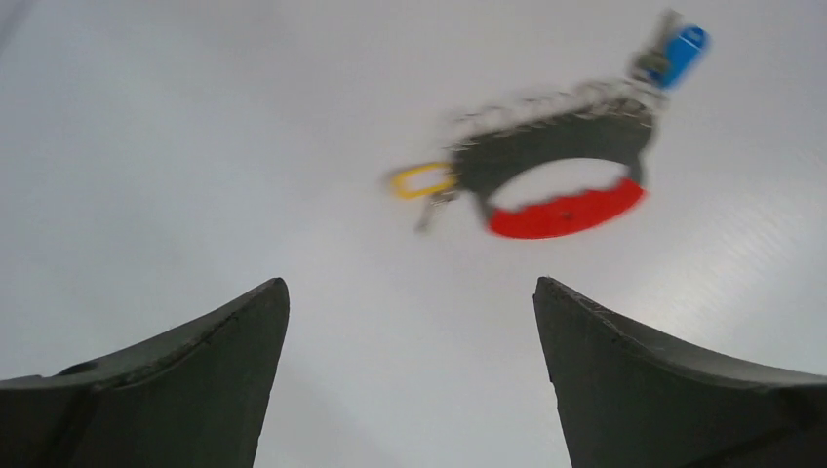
The blue tag — depth?
30 cm.

Could a parallel gripper set to 0.9 cm close around the blue tag? Yes or no?
No.

